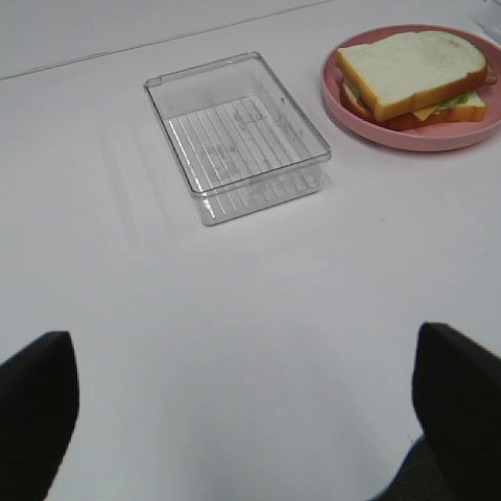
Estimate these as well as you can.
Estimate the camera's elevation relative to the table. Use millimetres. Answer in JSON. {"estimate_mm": 358}
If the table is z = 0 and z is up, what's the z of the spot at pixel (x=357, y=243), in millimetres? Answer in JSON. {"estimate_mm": 0}
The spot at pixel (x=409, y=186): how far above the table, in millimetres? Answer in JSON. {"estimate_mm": 0}
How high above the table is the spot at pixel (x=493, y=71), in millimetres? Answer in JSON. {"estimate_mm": 20}
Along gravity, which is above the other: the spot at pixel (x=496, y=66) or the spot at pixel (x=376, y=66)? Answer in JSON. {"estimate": "spot at pixel (x=376, y=66)"}
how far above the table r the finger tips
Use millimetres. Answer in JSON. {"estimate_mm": 246}
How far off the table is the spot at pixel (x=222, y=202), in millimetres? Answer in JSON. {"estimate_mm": 26}
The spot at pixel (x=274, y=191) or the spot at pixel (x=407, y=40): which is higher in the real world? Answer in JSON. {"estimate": "spot at pixel (x=407, y=40)"}
